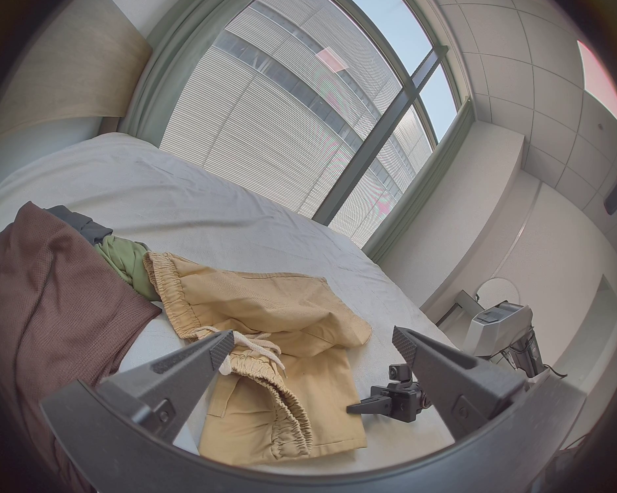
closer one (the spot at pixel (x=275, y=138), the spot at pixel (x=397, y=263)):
The spot at pixel (x=275, y=138)
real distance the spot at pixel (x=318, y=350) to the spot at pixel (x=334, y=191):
1.432 meters
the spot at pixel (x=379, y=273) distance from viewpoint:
1.207 meters
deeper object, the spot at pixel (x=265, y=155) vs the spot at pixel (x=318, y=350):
The spot at pixel (x=265, y=155)
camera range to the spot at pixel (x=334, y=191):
1.490 meters
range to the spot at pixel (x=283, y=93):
0.883 meters
